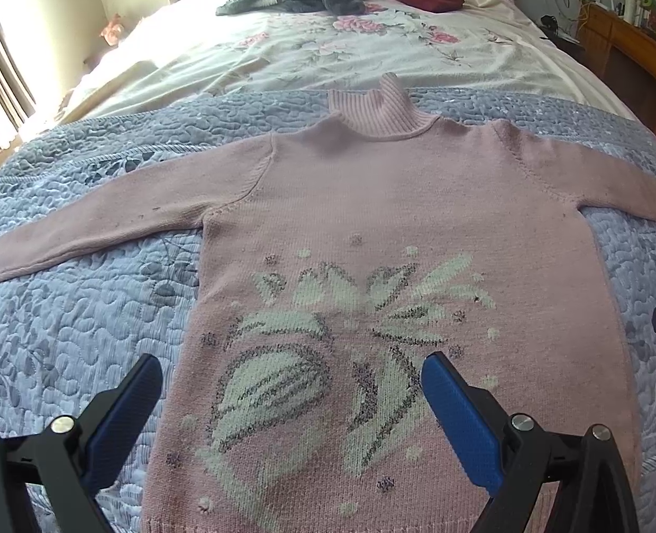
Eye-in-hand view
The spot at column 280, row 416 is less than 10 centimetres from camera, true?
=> No.
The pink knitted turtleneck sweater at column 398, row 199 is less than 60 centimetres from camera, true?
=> Yes.
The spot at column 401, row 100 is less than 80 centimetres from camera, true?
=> Yes.
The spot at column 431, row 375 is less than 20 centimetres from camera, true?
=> Yes.
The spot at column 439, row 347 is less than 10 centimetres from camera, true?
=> No.
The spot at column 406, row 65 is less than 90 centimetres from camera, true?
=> Yes.
